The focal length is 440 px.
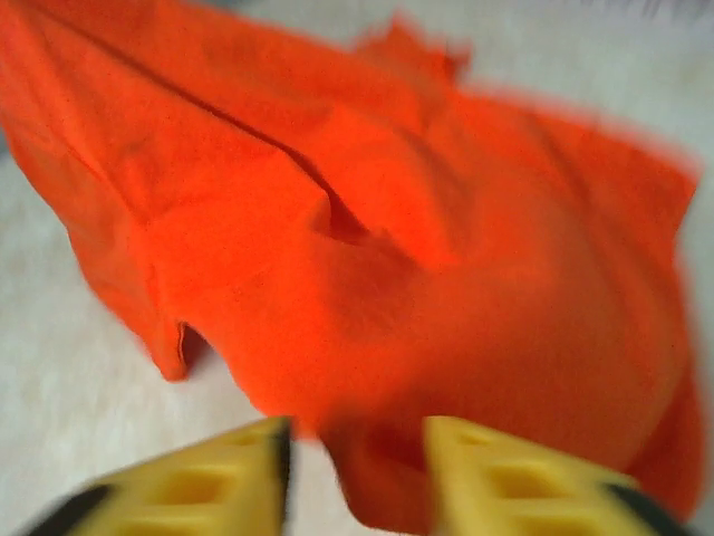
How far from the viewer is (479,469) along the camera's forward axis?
6.8 centimetres

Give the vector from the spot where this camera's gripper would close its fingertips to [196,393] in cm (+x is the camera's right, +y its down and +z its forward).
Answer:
(-11.4, 5.0, 21.5)

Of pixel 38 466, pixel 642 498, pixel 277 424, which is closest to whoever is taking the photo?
pixel 642 498

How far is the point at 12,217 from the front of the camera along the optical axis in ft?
1.507

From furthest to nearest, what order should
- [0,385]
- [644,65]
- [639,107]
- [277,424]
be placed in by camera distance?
[644,65], [639,107], [0,385], [277,424]

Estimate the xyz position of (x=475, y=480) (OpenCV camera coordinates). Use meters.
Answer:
(0.018, 0.031, 0.066)

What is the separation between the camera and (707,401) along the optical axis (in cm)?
24.7

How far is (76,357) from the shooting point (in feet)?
1.130

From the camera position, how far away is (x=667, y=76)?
40.0cm

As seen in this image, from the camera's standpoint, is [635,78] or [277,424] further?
[635,78]

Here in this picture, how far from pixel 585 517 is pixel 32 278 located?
1.572 ft

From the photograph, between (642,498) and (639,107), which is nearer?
(642,498)

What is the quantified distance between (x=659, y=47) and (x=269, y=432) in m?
0.519

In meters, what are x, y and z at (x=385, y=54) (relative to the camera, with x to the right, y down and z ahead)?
(0.032, -0.245, 0.489)

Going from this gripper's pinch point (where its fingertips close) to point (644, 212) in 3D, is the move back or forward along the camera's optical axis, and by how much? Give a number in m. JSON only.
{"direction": "forward", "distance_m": 0.221}

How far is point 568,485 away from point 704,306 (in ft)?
0.941

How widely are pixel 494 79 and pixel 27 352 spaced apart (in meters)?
0.493

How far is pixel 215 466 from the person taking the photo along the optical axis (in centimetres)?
7.1

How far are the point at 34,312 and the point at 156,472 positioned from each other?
1.309 feet

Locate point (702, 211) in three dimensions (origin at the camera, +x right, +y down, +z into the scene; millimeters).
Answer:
(253, -45, 318)

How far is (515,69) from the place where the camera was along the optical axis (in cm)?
44.4

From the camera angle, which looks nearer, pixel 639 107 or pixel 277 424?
pixel 277 424

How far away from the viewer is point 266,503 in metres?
0.078

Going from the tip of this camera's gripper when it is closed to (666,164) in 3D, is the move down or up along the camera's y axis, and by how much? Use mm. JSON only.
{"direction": "up", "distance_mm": 119}

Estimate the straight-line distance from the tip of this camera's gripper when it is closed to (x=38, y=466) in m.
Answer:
0.318

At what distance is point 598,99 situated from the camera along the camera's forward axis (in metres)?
0.400

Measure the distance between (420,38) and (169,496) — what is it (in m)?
0.539
